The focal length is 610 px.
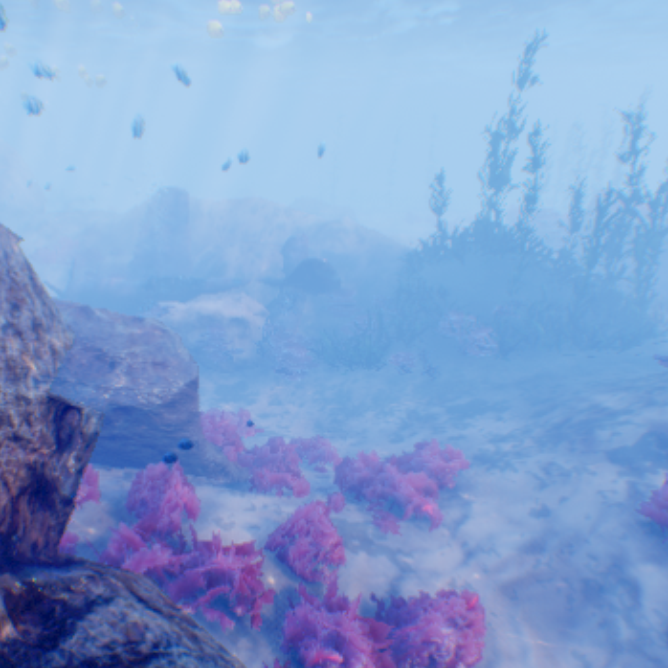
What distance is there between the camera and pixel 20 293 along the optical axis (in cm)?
574

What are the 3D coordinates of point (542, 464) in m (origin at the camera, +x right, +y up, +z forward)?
(3.88, -2.53, 11.72)

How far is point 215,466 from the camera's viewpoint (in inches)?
446

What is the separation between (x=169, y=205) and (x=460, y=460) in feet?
65.0

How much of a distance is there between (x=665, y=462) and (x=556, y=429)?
103 inches

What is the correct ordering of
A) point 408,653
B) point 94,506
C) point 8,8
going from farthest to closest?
point 8,8, point 94,506, point 408,653

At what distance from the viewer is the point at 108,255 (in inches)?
1088

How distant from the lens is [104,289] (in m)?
23.1

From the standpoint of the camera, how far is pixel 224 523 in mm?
8373

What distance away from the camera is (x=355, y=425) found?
55.8 feet

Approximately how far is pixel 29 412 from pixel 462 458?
30.2 ft

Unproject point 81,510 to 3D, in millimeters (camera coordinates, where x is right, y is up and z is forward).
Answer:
(-3492, -2446, 7940)

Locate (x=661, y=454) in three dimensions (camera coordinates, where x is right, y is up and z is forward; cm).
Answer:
(561, -217, 1097)

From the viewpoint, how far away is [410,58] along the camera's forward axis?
5896cm

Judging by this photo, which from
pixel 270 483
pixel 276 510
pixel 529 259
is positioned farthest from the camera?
pixel 529 259

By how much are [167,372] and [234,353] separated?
960 cm

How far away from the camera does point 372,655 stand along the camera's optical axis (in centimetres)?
662

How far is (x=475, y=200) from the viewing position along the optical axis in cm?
7021

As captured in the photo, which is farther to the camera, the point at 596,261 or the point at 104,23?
the point at 104,23

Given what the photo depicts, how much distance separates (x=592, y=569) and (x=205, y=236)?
23.3 meters

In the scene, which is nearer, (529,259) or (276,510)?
(276,510)

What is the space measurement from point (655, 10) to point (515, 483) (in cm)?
3740
